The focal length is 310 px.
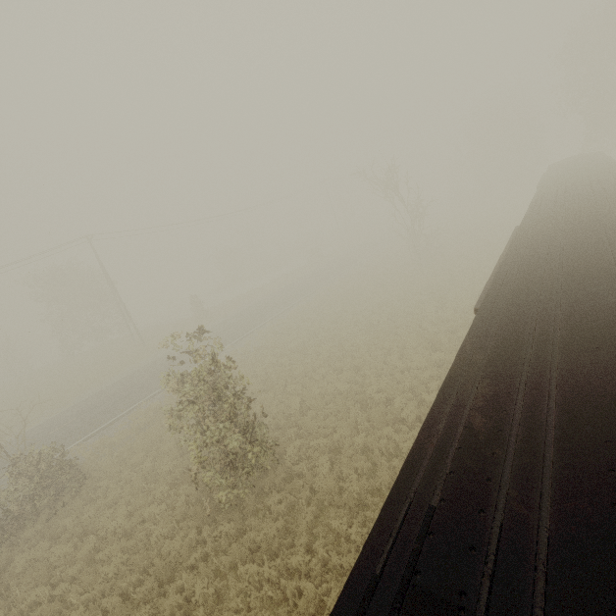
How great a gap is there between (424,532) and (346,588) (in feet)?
2.60

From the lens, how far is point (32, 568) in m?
10.4

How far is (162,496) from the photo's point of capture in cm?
1172

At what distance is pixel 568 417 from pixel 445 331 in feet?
47.6

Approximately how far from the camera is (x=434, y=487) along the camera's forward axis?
3.09 meters

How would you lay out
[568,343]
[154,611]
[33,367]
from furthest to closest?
[33,367] → [154,611] → [568,343]

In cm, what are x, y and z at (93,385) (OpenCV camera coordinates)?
(-1842, 661, 2681)

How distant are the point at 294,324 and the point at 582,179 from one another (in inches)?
748

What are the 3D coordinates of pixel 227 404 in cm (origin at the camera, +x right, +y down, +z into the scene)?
(-234, 279, 904)

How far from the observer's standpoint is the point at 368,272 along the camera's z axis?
32909mm

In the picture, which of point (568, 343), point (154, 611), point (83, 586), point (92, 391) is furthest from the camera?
point (92, 391)

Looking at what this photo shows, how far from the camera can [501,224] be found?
3435 centimetres

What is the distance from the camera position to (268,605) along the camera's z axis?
7.56 metres

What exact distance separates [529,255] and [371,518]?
325 inches

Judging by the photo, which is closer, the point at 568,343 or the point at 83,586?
the point at 568,343

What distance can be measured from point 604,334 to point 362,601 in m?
4.39

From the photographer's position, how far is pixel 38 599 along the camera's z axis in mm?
9116

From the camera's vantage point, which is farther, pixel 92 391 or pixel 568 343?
pixel 92 391

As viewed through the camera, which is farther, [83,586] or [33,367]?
[33,367]
